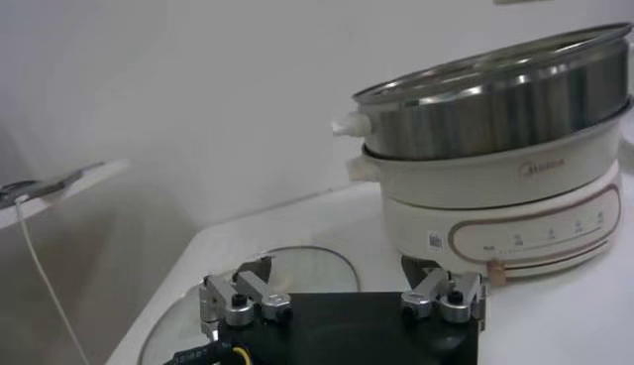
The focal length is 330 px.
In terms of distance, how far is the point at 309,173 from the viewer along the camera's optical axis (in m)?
0.759

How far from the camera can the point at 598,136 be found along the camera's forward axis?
0.935ft

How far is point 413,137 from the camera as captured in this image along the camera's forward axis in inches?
13.02

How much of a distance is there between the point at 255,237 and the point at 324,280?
244mm

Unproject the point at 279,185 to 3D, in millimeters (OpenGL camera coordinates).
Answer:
(-95, -1, -765)

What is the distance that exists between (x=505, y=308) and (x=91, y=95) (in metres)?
0.820

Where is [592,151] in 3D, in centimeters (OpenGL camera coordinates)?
(24.4, 3.1, -28.8)

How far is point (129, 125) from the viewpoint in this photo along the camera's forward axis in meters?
0.704

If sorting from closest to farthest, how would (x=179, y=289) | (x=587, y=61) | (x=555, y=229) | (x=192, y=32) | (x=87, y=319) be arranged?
(x=587, y=61), (x=555, y=229), (x=179, y=289), (x=192, y=32), (x=87, y=319)

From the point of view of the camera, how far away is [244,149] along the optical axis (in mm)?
734

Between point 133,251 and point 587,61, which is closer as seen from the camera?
point 587,61

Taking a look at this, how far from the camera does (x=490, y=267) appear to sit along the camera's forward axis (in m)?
0.325

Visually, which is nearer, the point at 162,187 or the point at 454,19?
the point at 454,19

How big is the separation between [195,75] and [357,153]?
1.271 feet

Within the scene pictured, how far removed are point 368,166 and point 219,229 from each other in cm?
44.9

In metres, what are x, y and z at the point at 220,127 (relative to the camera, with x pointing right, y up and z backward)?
(-0.220, 0.128, -0.717)

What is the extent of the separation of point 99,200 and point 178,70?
357 millimetres

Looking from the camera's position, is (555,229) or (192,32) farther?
(192,32)

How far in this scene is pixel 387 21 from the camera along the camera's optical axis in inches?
26.32

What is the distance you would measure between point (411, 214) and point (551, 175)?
141 mm

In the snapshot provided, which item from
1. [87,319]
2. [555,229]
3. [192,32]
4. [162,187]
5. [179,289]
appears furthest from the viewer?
[87,319]

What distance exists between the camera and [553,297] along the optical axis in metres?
0.307

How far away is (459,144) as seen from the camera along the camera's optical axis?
11.94 inches
